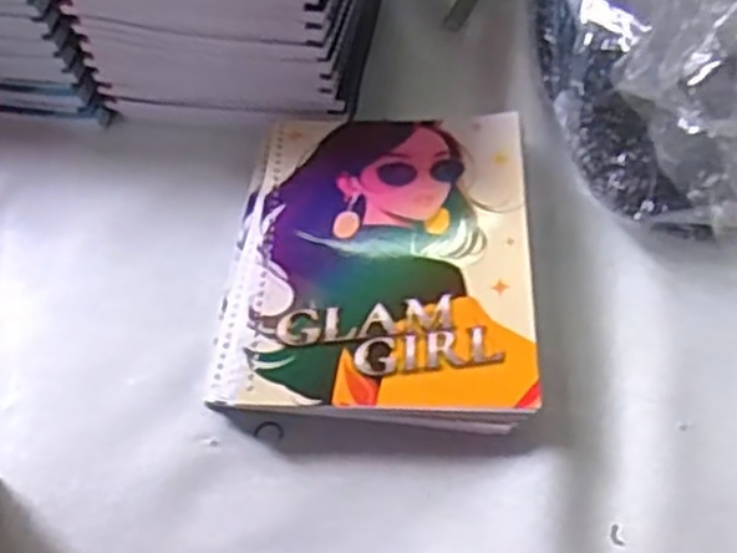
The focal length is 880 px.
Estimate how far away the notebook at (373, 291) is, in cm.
48.7
